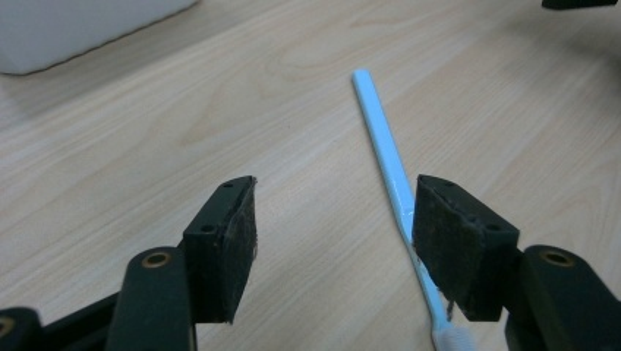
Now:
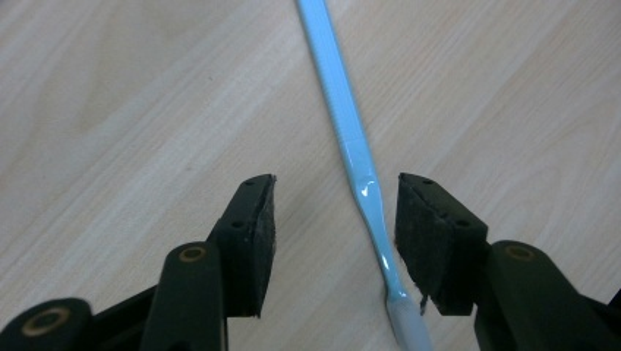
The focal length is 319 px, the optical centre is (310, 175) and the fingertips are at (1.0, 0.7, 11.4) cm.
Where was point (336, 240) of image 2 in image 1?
[381, 265]
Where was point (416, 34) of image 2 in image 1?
[440, 123]
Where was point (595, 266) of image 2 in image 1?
out of view
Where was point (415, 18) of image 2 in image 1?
[438, 113]
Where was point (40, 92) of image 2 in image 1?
[158, 116]
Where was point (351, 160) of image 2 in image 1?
[398, 195]
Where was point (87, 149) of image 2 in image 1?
[181, 158]
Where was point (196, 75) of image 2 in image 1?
[278, 123]
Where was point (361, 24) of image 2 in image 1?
[400, 111]
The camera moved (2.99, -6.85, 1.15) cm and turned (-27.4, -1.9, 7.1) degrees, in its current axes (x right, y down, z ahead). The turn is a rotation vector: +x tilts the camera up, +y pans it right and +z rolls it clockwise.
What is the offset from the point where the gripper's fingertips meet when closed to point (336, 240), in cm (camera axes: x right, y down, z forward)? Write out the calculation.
Match in image 1: (381, 265)
Lens distortion: small
Corrected for the turn = (381, 265) rotated by (27.4, 1.9, -7.1) degrees = (392, 100)
Shift in y = 100 - 240 = -140 px
Pixels from centre = 100 - 175 = -75 px
Depth = (focal length * move down - pixels from centre * move ahead) / shift = (319 * (-6.85) - (-75) * 1.15) / (-140) = (-2185.15 - (-86.25)) / (-140) = -2098.9 / (-140) = 15.0 cm
Right of the camera = (x - centre x) * depth / focal length = (336 - 310) * 15.0 / 319 = 1.2 cm
Down from the camera = (y - centre y) * depth / focal length = (240 - 175) * 15.0 / 319 = 3.1 cm
Offset = (right, down, depth) - fingertips = (1.2, 3.1, 15.0) - (1.0, 0.7, 11.4) = (0.2, 2.4, 3.6) cm
Between the fingers? no
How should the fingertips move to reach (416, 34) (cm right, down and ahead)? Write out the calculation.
Match in image 1: (440, 123)
Lens distortion: small
Corrected for the turn = (440, 123) rotated by (27.4, 1.9, -7.1) degrees = (466, -88)
Shift in y = -88 - 34 = -122 px
Pixels from centre = -88 - 175 = -263 px
Depth = (focal length * move down - pixels from centre * move ahead) / shift = (319 * (-6.85) - (-263) * 1.15) / (-122) = (-2185.15 - (-302.45)) / (-122) = -1882.7 / (-122) = 15.4 cm
Right of the camera = (x - centre x) * depth / focal length = (416 - 310) * 15.4 / 319 = 5.1 cm
Down from the camera = (y - centre y) * depth / focal length = (34 - 175) * 15.4 / 319 = -6.8 cm
Offset = (right, down, depth) - fingertips = (5.1, -6.8, 15.4) - (1.0, 0.7, 11.4) = (4.1, -7.5, 4.0) cm
Between the fingers? no
